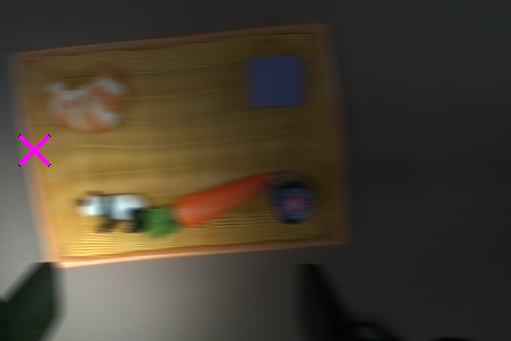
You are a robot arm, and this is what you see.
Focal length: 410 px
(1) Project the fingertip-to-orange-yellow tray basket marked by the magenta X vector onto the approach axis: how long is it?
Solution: 36.2 centimetres in the pointing direction.
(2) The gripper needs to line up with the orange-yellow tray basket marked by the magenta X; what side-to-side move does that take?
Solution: Best guess: 21.0 centimetres to the left.
